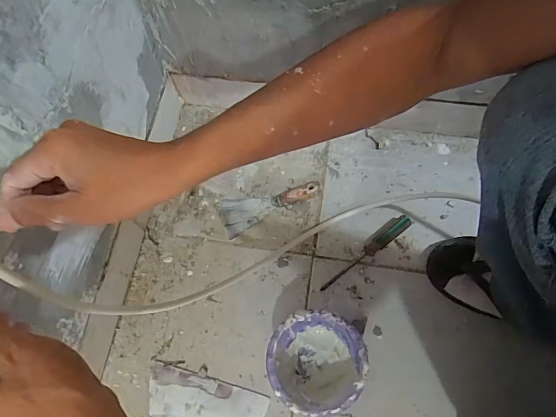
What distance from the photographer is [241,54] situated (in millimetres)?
595

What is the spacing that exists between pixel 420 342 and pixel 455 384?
2.57 inches

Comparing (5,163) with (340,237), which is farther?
(340,237)

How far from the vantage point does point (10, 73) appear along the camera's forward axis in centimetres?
33.4

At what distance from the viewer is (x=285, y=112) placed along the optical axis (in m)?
0.307

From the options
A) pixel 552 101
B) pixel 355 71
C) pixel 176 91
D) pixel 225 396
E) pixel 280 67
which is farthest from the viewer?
pixel 176 91

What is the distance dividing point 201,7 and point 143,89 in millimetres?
143

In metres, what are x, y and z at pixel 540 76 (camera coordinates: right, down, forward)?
(0.166, -0.084, 0.246)

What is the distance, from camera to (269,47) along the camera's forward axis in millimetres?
569

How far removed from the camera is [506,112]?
0.855ft

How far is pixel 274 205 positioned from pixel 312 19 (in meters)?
0.285

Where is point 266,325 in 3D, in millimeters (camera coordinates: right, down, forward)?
(-17, 175, 585)

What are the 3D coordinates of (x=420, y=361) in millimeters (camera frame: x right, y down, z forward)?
(201, 215, 547)

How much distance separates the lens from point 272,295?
1.972 ft

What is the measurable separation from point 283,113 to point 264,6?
282 mm

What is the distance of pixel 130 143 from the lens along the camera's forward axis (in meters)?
0.299

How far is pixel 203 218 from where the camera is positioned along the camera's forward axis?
0.658 meters

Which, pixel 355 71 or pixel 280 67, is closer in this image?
pixel 355 71

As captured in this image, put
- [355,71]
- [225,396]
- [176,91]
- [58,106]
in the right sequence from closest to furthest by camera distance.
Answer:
[355,71]
[58,106]
[225,396]
[176,91]

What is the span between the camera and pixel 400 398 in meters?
0.533

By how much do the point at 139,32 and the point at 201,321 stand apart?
0.427 meters

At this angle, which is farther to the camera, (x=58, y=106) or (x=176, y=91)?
(x=176, y=91)

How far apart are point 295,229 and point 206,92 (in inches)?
11.76
